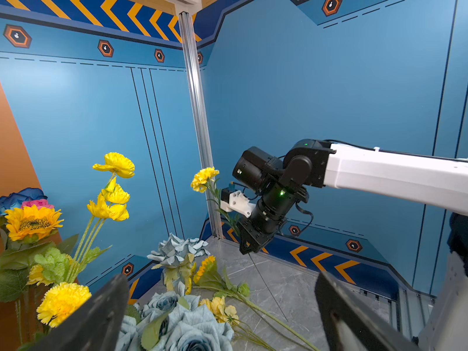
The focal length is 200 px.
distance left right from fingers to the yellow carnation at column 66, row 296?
Something like 24.1 centimeters left.
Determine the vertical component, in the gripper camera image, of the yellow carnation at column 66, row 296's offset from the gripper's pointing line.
A correction of 20.8 centimeters down.
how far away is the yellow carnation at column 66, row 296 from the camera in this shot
The depth is 30.1 centimeters.
